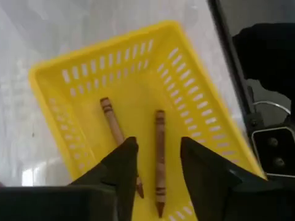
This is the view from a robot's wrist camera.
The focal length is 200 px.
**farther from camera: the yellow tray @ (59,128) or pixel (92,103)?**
pixel (92,103)

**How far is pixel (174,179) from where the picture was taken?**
18.0 cm

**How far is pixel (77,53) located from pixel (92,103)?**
5.6 cm

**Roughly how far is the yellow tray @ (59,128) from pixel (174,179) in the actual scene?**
11.1 cm

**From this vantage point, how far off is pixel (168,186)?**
17.6 cm

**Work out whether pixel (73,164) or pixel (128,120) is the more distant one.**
pixel (128,120)

